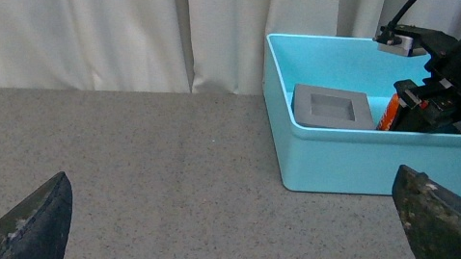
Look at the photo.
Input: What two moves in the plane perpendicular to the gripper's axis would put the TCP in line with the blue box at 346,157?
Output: Right by 15.8 centimeters; down by 18.5 centimeters.
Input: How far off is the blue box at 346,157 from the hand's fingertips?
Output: 35.3 centimeters.
